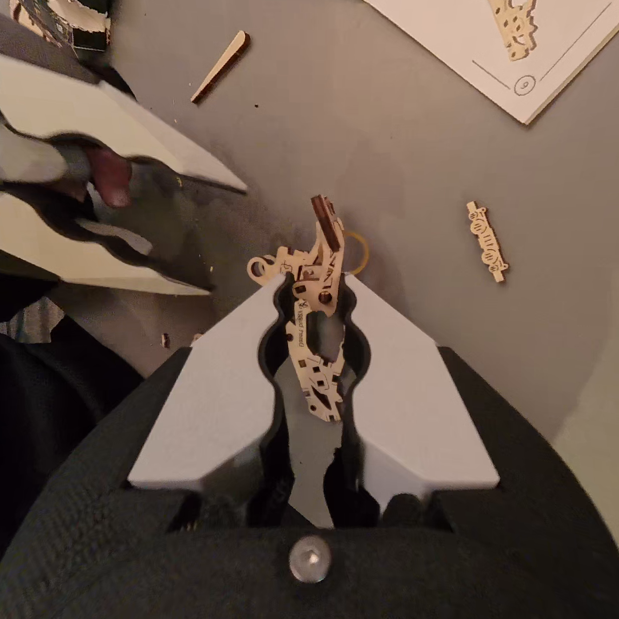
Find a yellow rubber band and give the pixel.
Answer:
[360, 254]

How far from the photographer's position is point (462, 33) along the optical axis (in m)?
0.131

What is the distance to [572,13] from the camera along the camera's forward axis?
11.3 centimetres

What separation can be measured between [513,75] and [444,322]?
9.3cm

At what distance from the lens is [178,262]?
0.860 feet

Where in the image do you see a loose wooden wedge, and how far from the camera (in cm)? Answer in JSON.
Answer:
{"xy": [221, 65], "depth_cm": 20.1}

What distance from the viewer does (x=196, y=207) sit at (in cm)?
24.0

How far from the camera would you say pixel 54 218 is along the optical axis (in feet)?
0.521

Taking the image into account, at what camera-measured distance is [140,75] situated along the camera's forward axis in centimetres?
25.3

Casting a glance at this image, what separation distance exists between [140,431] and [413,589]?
0.055 m

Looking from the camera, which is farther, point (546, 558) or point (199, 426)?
point (199, 426)

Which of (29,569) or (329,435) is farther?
(329,435)

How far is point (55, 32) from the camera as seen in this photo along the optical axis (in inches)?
10.51

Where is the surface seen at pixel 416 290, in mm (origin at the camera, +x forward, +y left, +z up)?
(159, -48, 8)

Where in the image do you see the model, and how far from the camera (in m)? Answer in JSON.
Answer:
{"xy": [316, 346], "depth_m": 0.197}

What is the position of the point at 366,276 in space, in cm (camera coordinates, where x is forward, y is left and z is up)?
(17.3, -2.8, 1.6)

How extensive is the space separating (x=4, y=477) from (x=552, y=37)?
1.242 ft

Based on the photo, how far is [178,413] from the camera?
0.249 ft

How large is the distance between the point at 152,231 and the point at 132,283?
12.5cm

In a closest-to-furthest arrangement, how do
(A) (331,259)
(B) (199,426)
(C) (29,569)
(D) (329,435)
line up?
(C) (29,569), (B) (199,426), (A) (331,259), (D) (329,435)
